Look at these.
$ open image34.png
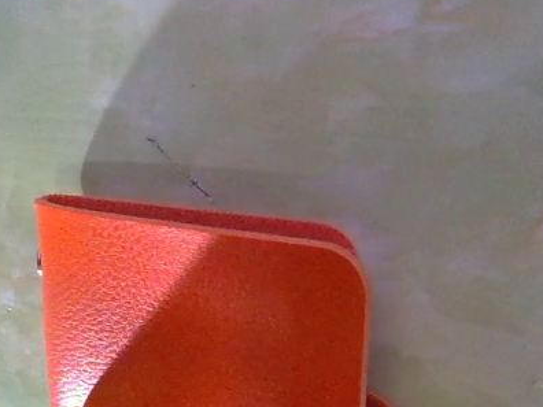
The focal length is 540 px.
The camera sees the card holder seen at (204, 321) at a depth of 3.8 inches.
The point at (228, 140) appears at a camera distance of 4.1 inches.
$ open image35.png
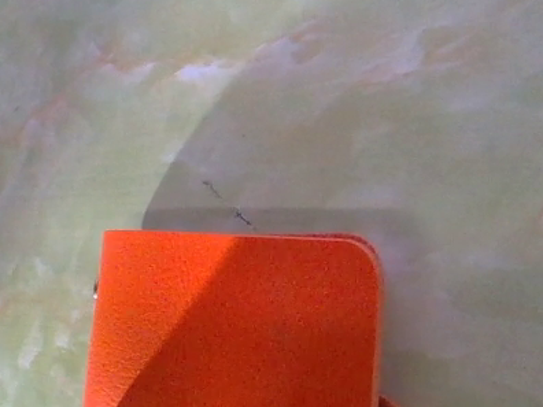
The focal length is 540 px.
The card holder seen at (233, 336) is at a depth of 4.0 inches.
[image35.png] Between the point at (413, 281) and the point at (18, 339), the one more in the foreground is the point at (413, 281).
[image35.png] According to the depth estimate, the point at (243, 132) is 5.1 inches from the camera.
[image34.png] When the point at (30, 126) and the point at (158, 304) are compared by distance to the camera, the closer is the point at (158, 304).
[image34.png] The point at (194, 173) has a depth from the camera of 4.3 inches.
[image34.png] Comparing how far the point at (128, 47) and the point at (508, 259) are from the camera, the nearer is the point at (508, 259).
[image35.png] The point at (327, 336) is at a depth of 3.7 inches.
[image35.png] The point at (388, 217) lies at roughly 4.2 inches from the camera.
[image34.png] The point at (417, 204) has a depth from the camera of 3.6 inches.
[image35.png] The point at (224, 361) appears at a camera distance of 4.0 inches.
